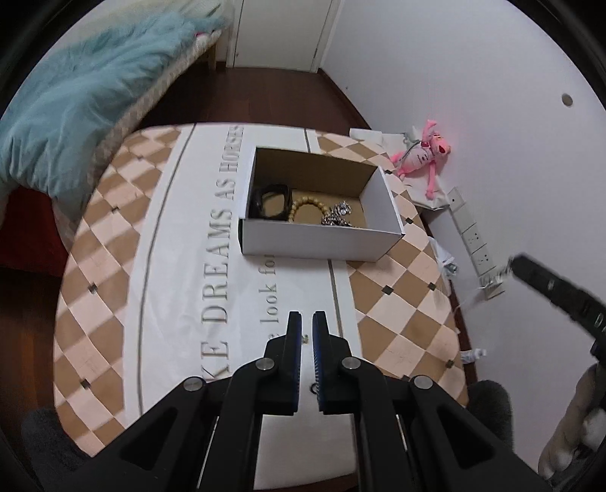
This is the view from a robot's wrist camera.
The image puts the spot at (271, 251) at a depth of 264 mm.
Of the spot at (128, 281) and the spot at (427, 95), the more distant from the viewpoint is the spot at (427, 95).
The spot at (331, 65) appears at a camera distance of 1587 mm.
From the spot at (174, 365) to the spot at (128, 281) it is 113 mm.
